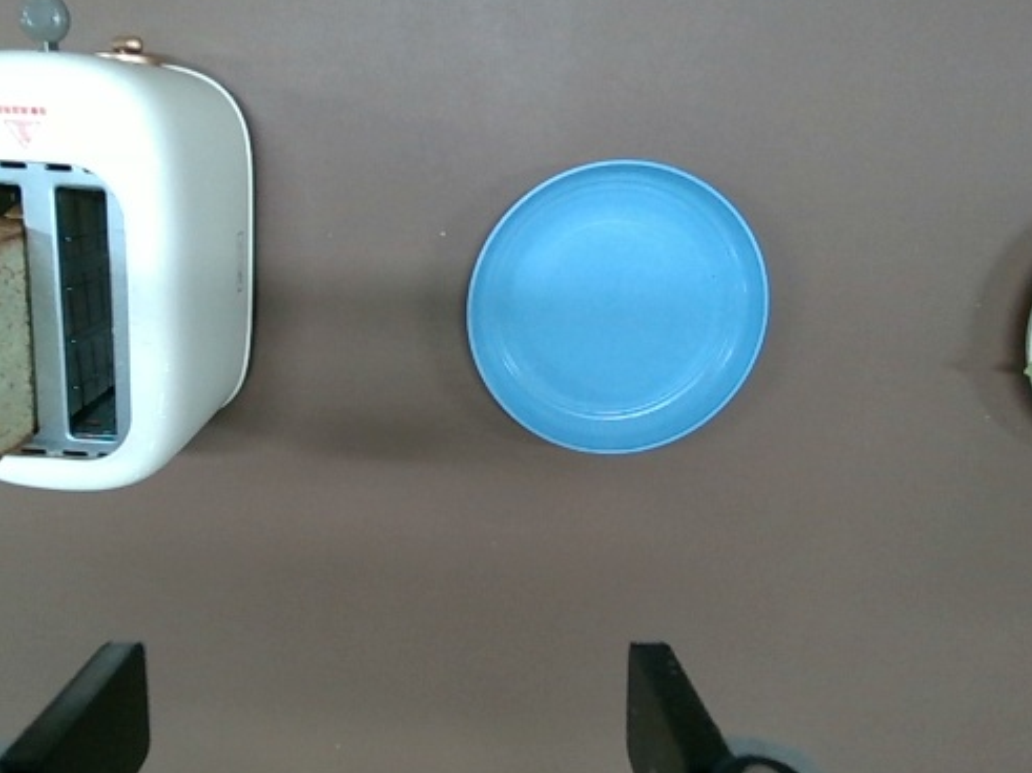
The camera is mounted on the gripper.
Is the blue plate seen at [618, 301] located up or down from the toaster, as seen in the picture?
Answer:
down
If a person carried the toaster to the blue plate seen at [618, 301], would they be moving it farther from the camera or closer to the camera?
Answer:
farther
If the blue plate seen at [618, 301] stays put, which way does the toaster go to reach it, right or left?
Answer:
right
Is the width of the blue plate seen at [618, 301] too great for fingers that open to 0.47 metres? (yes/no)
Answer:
No
